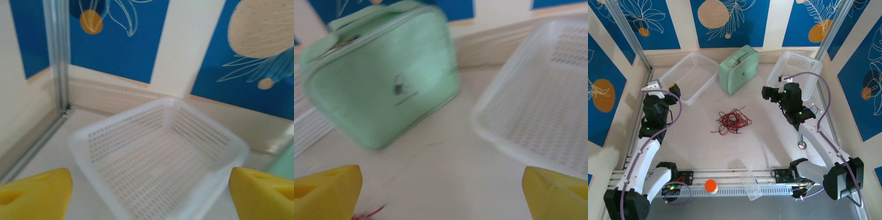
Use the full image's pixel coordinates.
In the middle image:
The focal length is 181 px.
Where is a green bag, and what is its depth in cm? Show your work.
Location: (386, 78)
Edges: (320, 110), (446, 21)
Size in the image = √((446 − 320)² + (110 − 21)²) = 154 px
Physical size ≈ 25.0 cm
Distance from the camera = focal length × physical size ÷ size in the image = 181 × 25.0 ÷ 154 = 29.4 cm
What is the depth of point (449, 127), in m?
0.400
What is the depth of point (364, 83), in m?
0.287
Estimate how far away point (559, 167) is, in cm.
20.9
